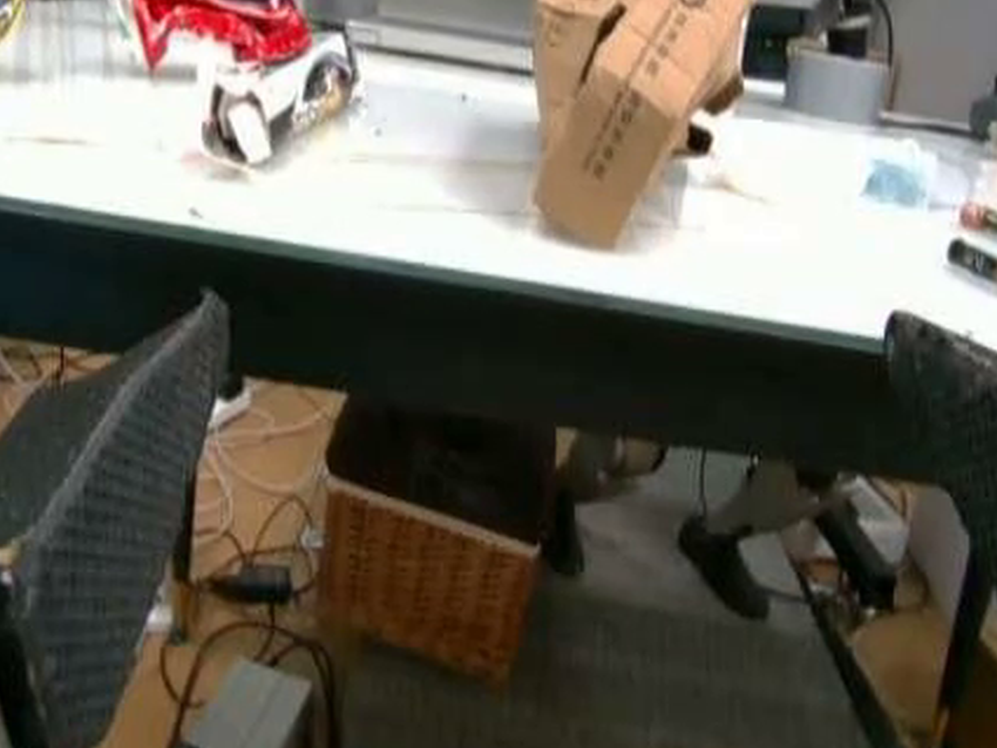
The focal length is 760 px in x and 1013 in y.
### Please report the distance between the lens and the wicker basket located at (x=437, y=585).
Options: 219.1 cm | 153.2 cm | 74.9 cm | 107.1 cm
107.1 cm

